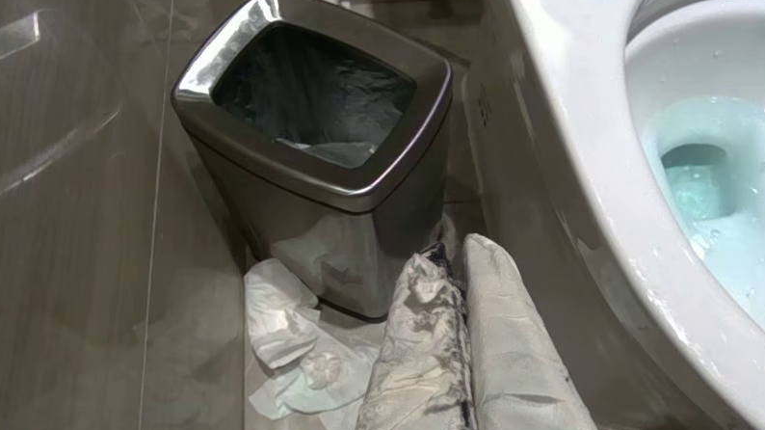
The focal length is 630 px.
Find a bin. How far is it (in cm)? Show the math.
Position in the image: (310, 94)
Opposite edges: (251, 247), (384, 27)
Apparent size = sqrt((384 - 251)**2 + (247 - 27)**2) = 257 px
Real size ~ 27.9 cm
Distance = focal length * real size / apparent size = 630 * 27.9 / 257 = 68.4 cm
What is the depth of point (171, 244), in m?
0.557
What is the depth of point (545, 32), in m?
0.426
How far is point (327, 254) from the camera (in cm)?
64.4
